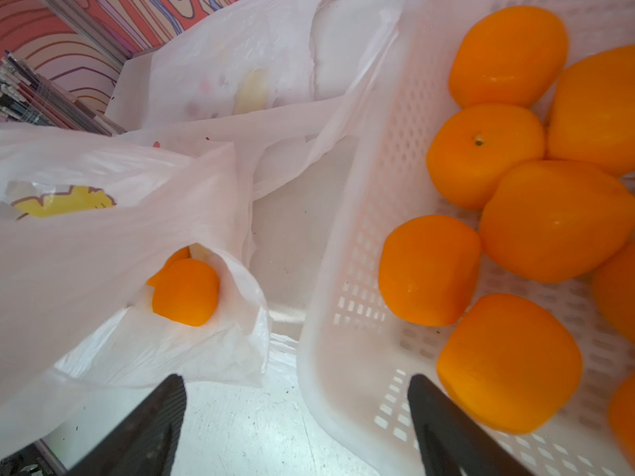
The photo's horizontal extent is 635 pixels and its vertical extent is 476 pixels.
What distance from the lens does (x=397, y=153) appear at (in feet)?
0.687

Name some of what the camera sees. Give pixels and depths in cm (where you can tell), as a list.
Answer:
- bag [50,255]
- white perforated basket [356,288]: 19.0 cm

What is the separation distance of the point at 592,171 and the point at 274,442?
31.5 centimetres

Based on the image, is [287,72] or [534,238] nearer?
[534,238]

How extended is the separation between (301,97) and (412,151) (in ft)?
0.645

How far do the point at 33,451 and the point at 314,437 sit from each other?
462 mm

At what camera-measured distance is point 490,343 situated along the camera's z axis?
0.524ft

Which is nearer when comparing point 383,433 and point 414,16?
point 383,433

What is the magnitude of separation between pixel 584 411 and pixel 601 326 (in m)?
0.053

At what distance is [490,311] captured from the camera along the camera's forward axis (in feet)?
0.553

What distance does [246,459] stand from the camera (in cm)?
25.9

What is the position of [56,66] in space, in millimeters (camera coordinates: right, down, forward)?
(-572, -350, 533)

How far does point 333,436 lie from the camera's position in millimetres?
145

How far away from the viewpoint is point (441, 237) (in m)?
0.189

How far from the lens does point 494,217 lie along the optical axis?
19.4 centimetres

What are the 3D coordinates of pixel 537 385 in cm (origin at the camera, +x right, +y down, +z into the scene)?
(11.1, 7.0, 14.6)

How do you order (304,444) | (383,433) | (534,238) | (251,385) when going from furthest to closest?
1. (251,385)
2. (304,444)
3. (534,238)
4. (383,433)

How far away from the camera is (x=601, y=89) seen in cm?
17.9
